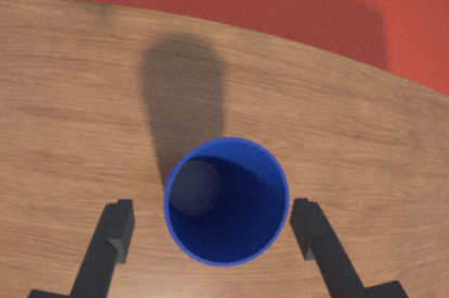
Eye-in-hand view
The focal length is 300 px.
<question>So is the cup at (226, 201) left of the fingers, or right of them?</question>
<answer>Pretty sure it's right.</answer>
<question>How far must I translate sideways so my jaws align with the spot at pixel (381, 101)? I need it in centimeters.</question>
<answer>About 26.8 centimeters right.</answer>
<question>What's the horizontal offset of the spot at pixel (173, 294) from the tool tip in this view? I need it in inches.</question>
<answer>Maybe 1.2 inches left.</answer>
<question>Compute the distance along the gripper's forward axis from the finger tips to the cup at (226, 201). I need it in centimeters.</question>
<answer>Approx. 13.5 centimeters.</answer>
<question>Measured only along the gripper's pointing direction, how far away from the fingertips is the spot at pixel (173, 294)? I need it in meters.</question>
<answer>About 0.094 meters along the axis.</answer>
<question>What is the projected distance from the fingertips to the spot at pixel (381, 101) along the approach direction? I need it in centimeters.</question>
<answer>Roughly 25.7 centimeters.</answer>
